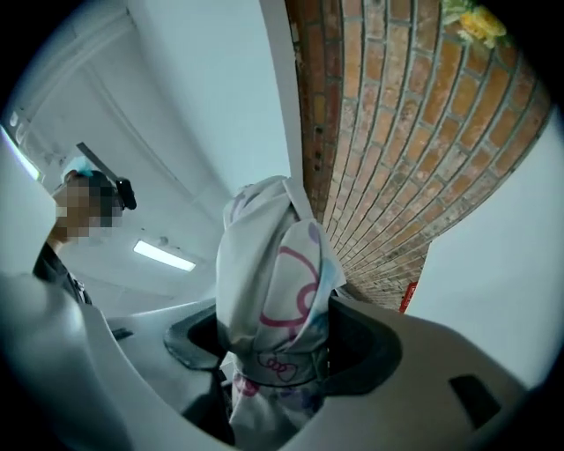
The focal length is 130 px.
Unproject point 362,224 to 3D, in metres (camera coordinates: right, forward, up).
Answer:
(0.444, 0.679, 0.031)

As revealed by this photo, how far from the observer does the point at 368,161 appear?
41.0cm

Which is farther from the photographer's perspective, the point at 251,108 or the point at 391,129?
the point at 251,108

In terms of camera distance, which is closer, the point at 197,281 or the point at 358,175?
the point at 358,175

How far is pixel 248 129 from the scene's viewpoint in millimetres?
521

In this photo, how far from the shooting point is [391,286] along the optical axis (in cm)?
85.3

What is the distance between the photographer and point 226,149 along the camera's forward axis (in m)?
0.834

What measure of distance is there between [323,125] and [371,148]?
0.200 metres

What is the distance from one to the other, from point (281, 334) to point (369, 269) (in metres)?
1.144

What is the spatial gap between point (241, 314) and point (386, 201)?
627mm

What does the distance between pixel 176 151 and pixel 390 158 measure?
2066 mm

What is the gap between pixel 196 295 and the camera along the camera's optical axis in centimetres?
259.3

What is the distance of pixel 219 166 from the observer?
1254 mm

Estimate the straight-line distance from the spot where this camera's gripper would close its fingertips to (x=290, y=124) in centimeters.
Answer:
52.9

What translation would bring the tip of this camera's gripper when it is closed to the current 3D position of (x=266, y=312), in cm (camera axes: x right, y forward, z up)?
(-0.4, -3.0, 0.1)

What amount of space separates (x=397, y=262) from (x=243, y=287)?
0.927 m

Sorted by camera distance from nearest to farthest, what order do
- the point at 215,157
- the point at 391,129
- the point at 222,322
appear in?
the point at 222,322
the point at 391,129
the point at 215,157

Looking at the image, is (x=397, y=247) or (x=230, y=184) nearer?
(x=397, y=247)

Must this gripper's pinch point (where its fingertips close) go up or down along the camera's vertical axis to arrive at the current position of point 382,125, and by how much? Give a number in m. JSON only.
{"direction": "up", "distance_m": 0.366}

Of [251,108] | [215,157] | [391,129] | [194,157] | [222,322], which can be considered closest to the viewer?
[222,322]

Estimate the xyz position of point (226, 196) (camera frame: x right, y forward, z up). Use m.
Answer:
(-1.070, 2.330, 0.613)

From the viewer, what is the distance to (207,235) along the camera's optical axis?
99.05 inches

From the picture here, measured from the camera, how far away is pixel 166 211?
159.6 centimetres

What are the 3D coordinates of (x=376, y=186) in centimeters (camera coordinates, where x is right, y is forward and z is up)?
(37.6, 45.7, 17.5)

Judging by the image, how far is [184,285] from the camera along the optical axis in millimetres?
2704

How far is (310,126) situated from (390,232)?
2.033 feet

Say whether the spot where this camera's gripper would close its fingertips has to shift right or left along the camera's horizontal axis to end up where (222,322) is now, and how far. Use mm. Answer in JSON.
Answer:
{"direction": "left", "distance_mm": 31}
